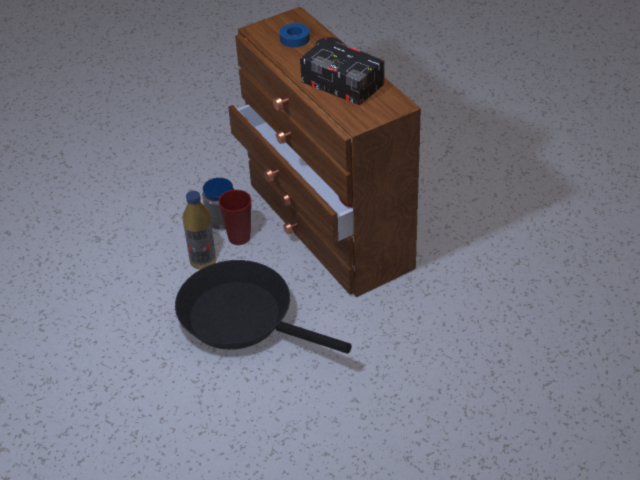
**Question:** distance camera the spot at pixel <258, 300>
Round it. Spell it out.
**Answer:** two hundred thirty-one centimetres

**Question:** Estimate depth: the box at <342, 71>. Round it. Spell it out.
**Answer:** two hundred seven centimetres

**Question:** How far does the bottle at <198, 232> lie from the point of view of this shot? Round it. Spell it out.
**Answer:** two hundred thirty-two centimetres

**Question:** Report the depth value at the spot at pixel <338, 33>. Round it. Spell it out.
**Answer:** three hundred six centimetres

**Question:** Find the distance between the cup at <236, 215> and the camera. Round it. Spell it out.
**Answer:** two hundred thirty-seven centimetres

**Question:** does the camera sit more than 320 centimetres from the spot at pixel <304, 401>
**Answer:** no

